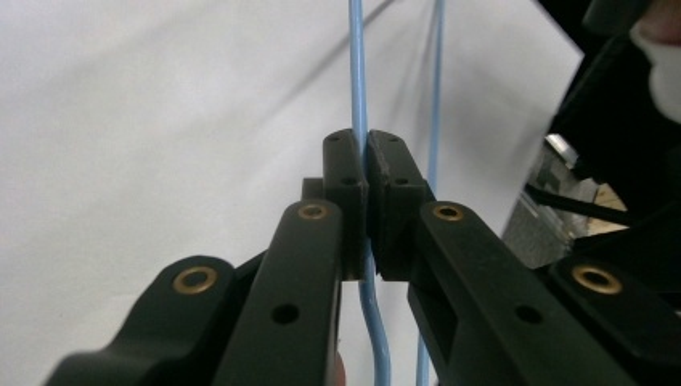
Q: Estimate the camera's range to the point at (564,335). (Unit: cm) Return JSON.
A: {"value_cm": 4.9}
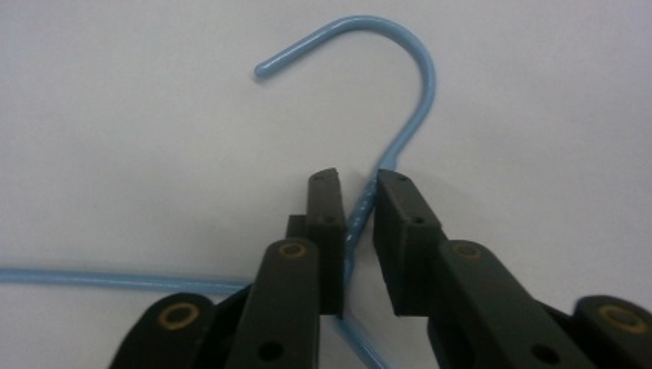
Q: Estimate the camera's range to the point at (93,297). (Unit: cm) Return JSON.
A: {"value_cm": 10.7}
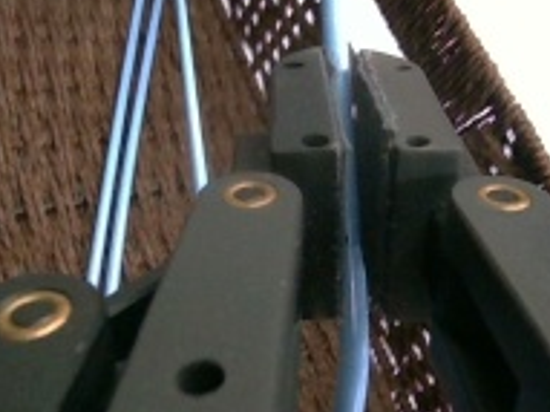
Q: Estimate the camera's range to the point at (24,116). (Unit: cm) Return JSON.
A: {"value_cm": 24.2}
